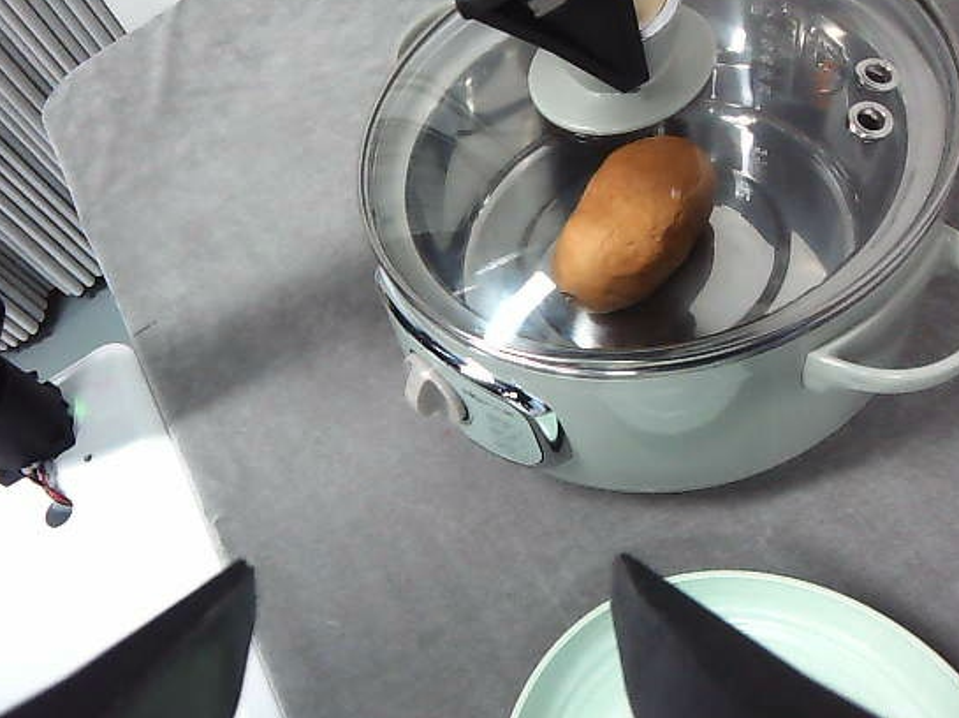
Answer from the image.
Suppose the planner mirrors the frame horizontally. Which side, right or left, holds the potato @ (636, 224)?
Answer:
left
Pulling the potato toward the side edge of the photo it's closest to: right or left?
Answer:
right
